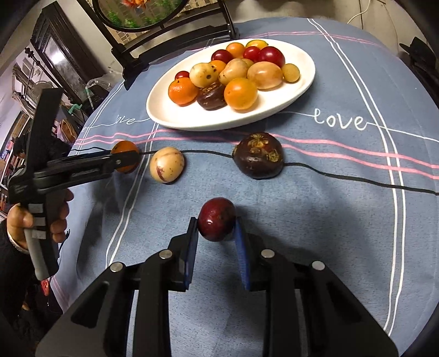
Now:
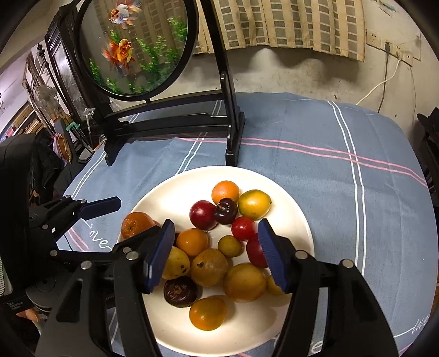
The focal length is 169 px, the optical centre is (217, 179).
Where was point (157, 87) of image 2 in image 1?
[169, 14]
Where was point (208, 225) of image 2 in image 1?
[226, 61]
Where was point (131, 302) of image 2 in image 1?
on the gripper
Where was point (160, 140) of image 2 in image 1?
[173, 57]
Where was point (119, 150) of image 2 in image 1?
[135, 78]
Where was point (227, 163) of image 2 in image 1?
hidden
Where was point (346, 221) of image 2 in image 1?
[330, 55]
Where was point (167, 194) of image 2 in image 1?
[189, 65]
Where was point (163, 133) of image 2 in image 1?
[176, 49]
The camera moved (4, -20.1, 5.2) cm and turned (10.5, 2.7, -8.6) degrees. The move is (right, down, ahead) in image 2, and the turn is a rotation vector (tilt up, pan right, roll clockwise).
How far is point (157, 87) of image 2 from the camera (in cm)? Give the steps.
In image 1: (169, 14)
Lens distortion: too large to triangulate
Depth by eye: about 26.7 cm
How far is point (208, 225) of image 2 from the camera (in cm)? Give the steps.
In image 1: (226, 61)
Lens distortion: too large to triangulate
Depth by eye: about 20.5 cm
